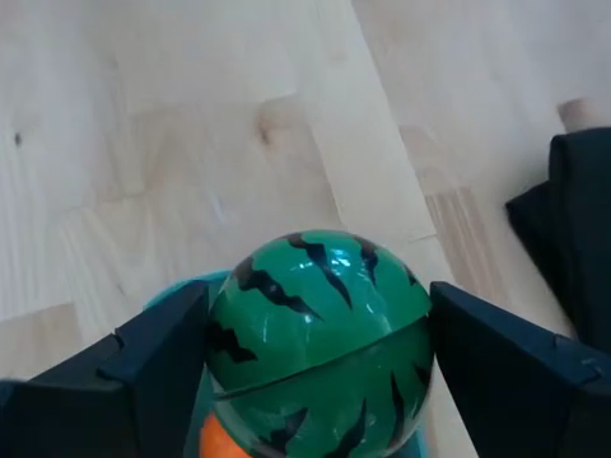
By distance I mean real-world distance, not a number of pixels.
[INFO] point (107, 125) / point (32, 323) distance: 0.101 m
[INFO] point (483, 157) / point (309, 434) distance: 0.182 m
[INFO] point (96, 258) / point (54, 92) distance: 0.089 m
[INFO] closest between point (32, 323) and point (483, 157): point (32, 323)
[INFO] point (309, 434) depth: 0.079 m
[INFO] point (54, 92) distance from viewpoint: 0.203 m
